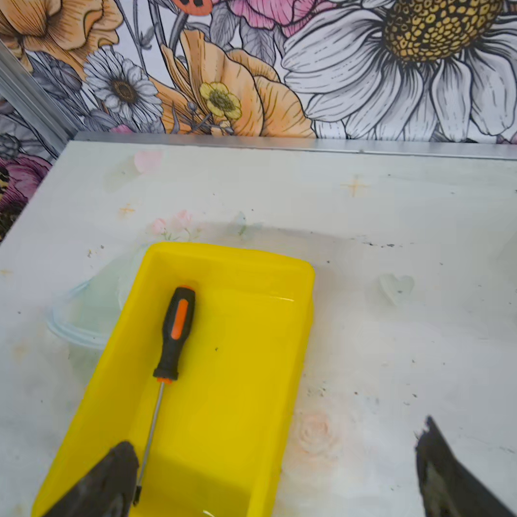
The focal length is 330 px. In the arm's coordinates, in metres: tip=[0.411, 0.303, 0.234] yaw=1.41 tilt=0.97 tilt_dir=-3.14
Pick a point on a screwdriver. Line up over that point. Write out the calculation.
Screwdriver: at (177, 325)
Going straight down, the gripper lands at: (334, 455)
Error right in the picture ~ -0.154 m
Error up in the picture ~ 0.116 m
Picture right, in the arm's axes = (cos(yaw), sin(yaw)) = (cos(1.41), sin(1.41)) = (0.160, 0.987)
Picture up, in the arm's axes = (-sin(yaw), cos(yaw)) = (-0.987, 0.160)
Move = error right * picture right + error up * picture up = -0.154 * (0.160, 0.987) + 0.116 * (-0.987, 0.160) = (-0.139, -0.133) m
Goal = tip + move = (0.411, 0.303) + (-0.139, -0.133) = (0.272, 0.170) m
Length of the move = sqrt((-0.139)**2 + (-0.133)**2) = 0.192 m
Lined up already (within 0.02 m)? 0.192 >= 0.02, so no
